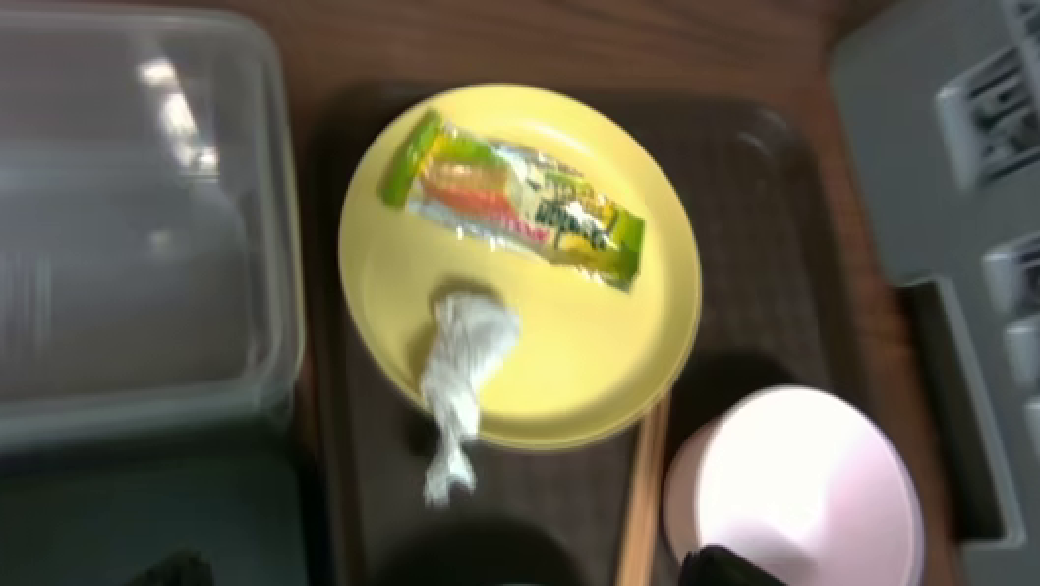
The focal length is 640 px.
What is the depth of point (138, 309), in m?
0.281
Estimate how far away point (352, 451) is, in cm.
29.3
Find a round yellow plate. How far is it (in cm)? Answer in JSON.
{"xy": [594, 362], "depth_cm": 32.7}
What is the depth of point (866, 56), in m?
0.389
